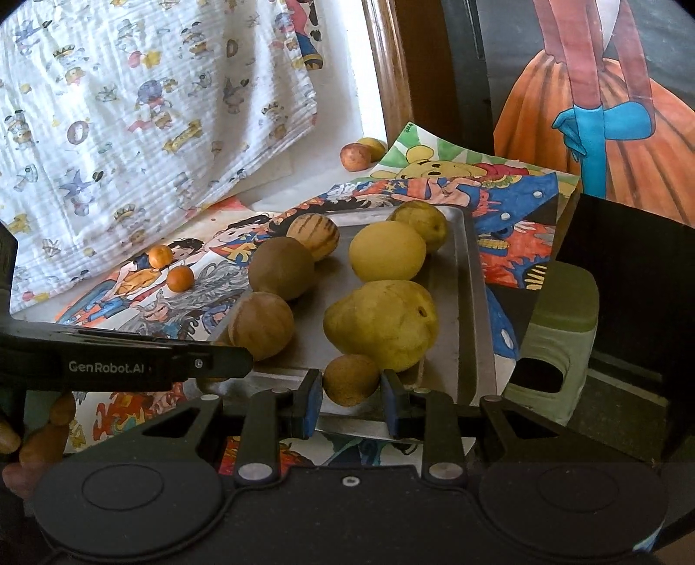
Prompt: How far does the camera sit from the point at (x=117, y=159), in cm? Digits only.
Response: 34.3

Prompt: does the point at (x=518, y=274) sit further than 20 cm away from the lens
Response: Yes

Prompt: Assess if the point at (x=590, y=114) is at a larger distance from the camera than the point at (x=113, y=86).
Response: Yes

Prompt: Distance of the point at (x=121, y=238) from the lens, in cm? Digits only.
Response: 38.7

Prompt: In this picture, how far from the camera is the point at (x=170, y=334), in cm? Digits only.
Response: 26.0

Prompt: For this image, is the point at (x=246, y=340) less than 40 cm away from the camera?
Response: Yes

